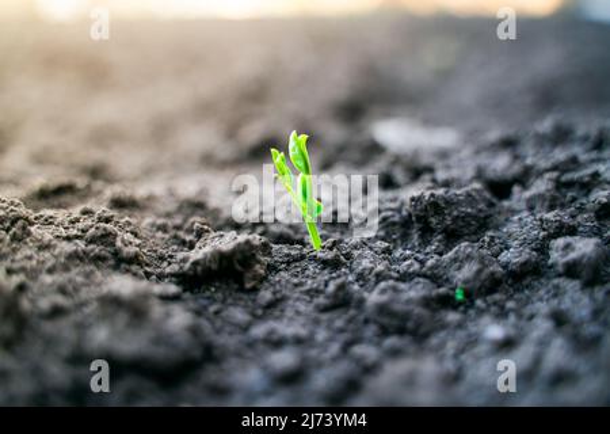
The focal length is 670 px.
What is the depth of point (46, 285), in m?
0.200
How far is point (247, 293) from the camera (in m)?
0.213
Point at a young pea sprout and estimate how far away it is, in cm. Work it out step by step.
Pixel: (302, 182)
Endpoints: (290, 134), (317, 248)
Apparent span = sqrt((317 - 290)**2 + (248 - 134)**2) = 117 px
Actual span ~ 3.9 cm
Depth = focal length * actual span / apparent span = 670 * 3.9 / 117 = 22.3 cm
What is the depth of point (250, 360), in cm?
19.0
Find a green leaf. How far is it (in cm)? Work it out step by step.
Pixel: (300, 152)
Endpoints: (294, 132), (305, 174)
Apparent span = sqrt((305 - 294)**2 + (174 - 132)**2) = 43 px
Actual span ~ 1.4 cm
Depth = focal length * actual span / apparent span = 670 * 1.4 / 43 = 21.8 cm
